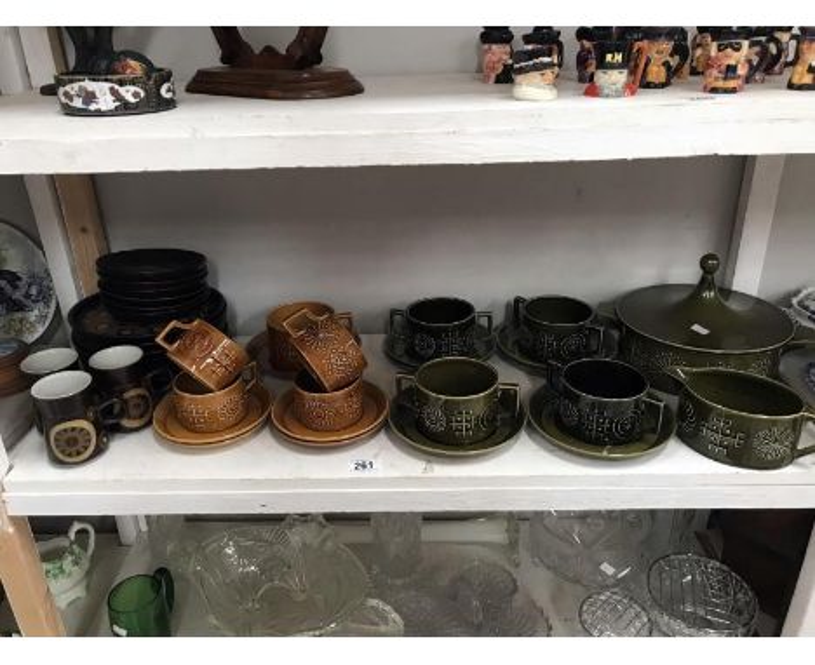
In the real world, how long is the black plate at <124, 331>, in meters? Answer in a sentence.
Answer:
The physical length of the black plate at <124, 331> comes to roughly 0.21 m.
In the real world, how long is the tureen lid, in meters? Answer in a sentence.
Answer:
The physical length of the tureen lid comes to roughly 0.24 m.
In the real world, how long is the green saucer at <587, 450>, in meters? Answer in a sentence.
Answer:
The physical length of the green saucer at <587, 450> comes to roughly 0.17 m.
In the real world, how long is the wooden stand at <274, 70>, in meters? Answer in a sentence.
Answer:
The physical length of the wooden stand at <274, 70> comes to roughly 0.20 m.
camera to the green saucer at <587, 450> distance pls
Answer in meters. Answer in a sentence.
Answer:
The green saucer at <587, 450> is at a depth of 1.33 m.
Estimate the camera's range to the wooden stand at <274, 70>. Answer in meters. Answer in a sentence.
Answer:
Along the camera's viewing axis, the wooden stand at <274, 70> is 1.33 m out.
the depth at the tureen lid, in meters? Answer in a sentence.
Answer:
Seen from the camera, the tureen lid lies at a depth of 1.45 m.
